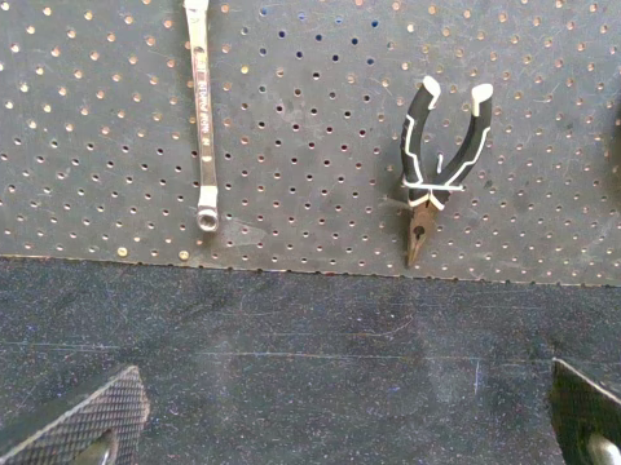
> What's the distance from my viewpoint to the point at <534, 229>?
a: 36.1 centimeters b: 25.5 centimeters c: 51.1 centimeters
a: 36.1 centimeters
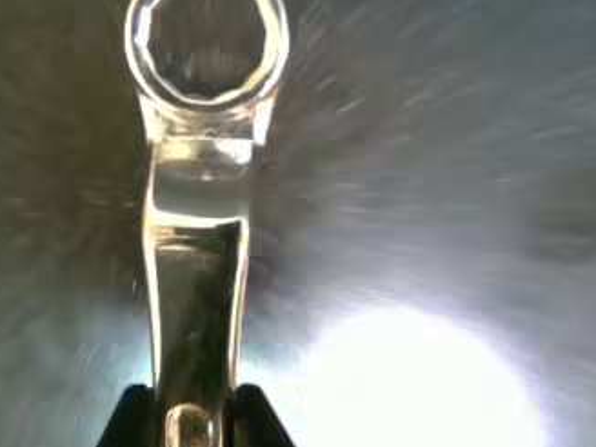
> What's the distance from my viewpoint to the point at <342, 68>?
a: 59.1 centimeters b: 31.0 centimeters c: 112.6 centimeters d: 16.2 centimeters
d: 16.2 centimeters
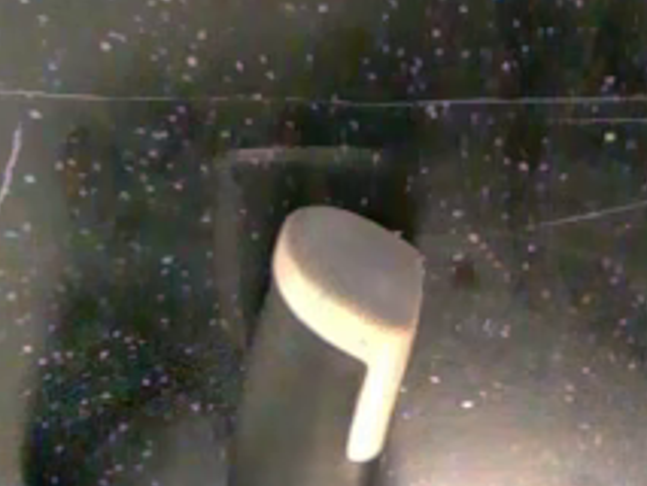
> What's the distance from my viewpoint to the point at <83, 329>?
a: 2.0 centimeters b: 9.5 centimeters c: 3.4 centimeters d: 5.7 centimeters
b: 9.5 centimeters
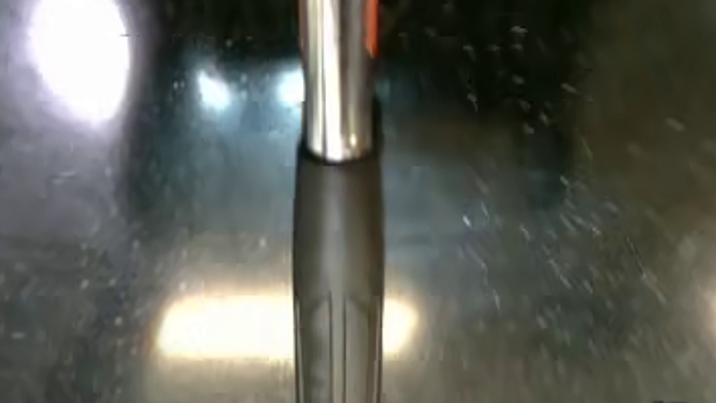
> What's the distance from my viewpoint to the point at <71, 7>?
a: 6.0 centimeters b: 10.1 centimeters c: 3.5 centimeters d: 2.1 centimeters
b: 10.1 centimeters
